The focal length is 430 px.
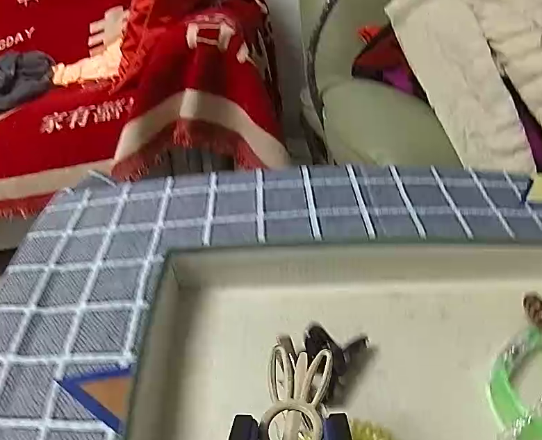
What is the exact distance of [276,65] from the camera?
1.526 meters

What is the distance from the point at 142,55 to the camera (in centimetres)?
91.9

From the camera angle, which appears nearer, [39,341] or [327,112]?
[39,341]

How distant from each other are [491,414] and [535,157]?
0.508m

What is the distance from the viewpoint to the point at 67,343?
22.9 cm

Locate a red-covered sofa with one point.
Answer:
(8,73)

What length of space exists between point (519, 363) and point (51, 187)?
0.951 m

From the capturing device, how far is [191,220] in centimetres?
32.8

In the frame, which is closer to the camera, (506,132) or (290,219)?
(290,219)

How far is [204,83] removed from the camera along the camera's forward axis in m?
0.782

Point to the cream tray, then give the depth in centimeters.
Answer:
(356,259), 24.9 centimeters

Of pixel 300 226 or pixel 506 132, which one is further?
pixel 506 132

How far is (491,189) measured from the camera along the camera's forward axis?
35.7 cm

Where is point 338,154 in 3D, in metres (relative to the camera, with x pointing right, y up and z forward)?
(0.105, 0.106, 0.671)

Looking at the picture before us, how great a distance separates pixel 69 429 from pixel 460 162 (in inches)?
22.30

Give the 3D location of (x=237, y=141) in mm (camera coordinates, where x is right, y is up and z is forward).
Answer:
(-68, 161, 860)

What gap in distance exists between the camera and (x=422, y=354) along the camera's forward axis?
21.0 centimetres

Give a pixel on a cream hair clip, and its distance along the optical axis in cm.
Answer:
(294, 411), 12.1 cm

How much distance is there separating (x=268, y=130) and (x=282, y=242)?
2.033ft

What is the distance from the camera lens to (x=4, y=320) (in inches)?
9.52
